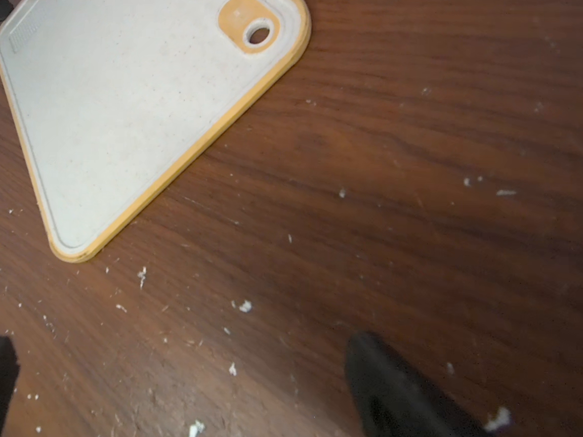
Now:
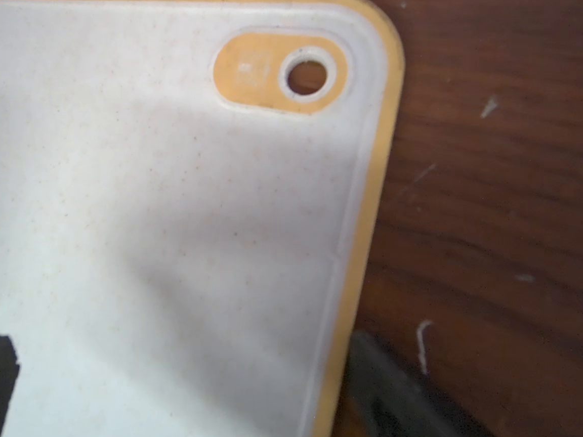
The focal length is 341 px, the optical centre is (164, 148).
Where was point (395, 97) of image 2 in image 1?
moved
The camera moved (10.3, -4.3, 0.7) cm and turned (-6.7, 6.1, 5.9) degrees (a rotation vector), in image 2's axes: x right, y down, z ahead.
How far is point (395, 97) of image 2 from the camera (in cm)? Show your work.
In image 1: it moved, so can't triangulate
Estimated depth ≈ 9.9 cm
